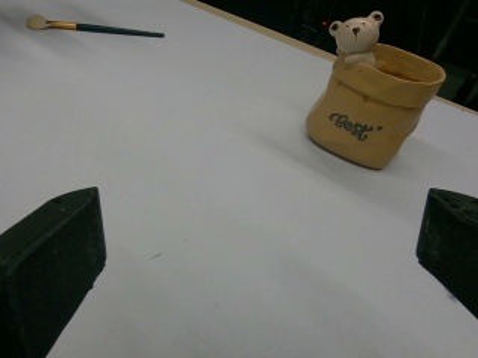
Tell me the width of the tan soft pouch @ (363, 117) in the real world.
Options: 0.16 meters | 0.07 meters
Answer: 0.07 meters
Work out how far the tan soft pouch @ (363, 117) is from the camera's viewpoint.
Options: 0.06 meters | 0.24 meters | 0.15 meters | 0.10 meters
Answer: 0.24 meters
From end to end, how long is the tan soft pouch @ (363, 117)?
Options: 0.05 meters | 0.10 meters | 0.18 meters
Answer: 0.10 meters
